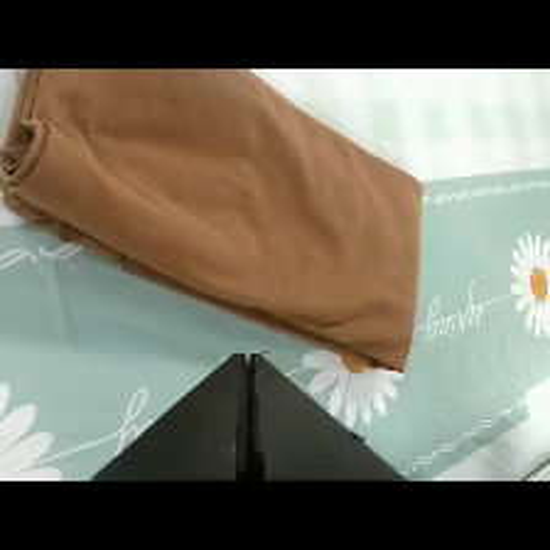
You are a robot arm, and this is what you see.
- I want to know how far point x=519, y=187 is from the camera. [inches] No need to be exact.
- Roughly 26 in.
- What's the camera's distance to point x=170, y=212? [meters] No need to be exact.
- It's about 0.36 m away.
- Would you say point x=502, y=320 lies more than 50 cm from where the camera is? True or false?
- true
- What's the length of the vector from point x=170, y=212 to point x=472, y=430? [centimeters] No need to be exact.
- About 38 cm.
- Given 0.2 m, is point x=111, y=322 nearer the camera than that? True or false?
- false
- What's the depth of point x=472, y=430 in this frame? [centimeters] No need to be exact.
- Maybe 56 cm.
